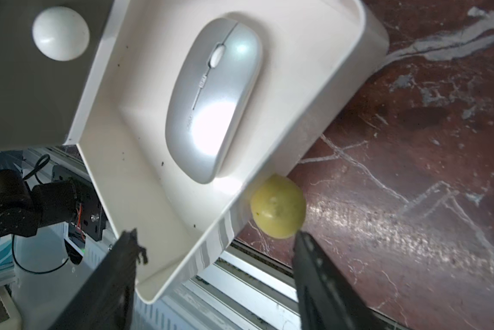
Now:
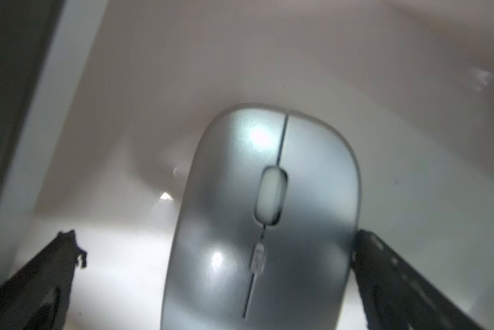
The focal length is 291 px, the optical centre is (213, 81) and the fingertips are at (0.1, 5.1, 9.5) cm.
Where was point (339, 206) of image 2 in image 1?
[246, 53]
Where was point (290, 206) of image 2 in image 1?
[225, 58]
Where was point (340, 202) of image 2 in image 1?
[247, 52]
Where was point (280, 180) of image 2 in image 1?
[222, 49]
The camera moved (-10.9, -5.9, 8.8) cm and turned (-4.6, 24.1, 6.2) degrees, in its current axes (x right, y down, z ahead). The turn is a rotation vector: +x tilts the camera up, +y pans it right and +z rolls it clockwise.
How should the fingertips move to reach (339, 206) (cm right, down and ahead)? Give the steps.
Same point in image 1: (246, 53)
Lens distortion: small
Corrected for the turn = (246, 53) rotated by (4.6, -24.1, -6.2) degrees = (115, 30)
Disparity in x = 115 − 339 = -224 px
Pixels from centre = 115 − 213 = -98 px
Depth = (focal length × move right − pixels from centre × move ahead) / disparity = (291 × (-10.9) − (-98) × 8.8) / (-224) = (-3171.9 − (-862.4)) / (-224) = -2309.5 / (-224) = 10.3 cm
Right of the camera ≈ 4.5 cm
Down from the camera ≈ 4.1 cm
Offset = (right, down, depth) − fingertips = (4.5, 4.1, 10.3) − (0.1, 5.1, 9.5) = (4.4, -1.0, 0.8) cm
Would the fingertips close on that exact spot? maybe
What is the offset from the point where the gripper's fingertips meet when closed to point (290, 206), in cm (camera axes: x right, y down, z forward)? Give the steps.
Same point in image 1: (225, 58)
Lens distortion: small
Corrected for the turn = (225, 58) rotated by (4.6, -24.1, -6.2) degrees = (92, 37)
Disparity in x = 92 − 290 = -198 px
Pixels from centre = 92 − 213 = -121 px
Depth = (focal length × move right − pixels from centre × move ahead) / disparity = (291 × (-10.9) − (-121) × 8.8) / (-198) = (-3171.9 − (-1064.8)) / (-198) = -2107.1 / (-198) = 10.6 cm
Right of the camera ≈ 2.9 cm
Down from the camera ≈ 4.3 cm
Offset = (right, down, depth) − fingertips = (2.9, 4.3, 10.6) − (0.1, 5.1, 9.5) = (2.8, -0.8, 1.1) cm
Would the fingertips close on that exact spot? maybe
